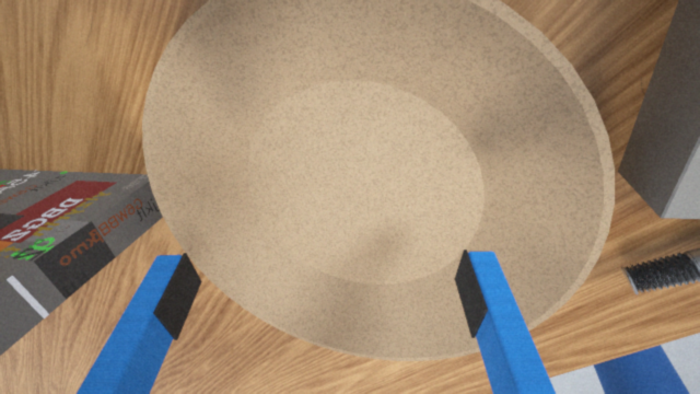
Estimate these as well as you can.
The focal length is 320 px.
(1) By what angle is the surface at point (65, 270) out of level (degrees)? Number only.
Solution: 90
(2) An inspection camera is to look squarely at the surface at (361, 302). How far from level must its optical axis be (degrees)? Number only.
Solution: 56
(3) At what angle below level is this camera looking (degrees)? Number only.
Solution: 54
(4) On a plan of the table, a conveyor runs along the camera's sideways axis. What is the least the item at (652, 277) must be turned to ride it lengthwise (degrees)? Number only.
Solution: 36
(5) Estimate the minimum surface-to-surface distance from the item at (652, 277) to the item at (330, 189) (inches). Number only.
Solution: 1
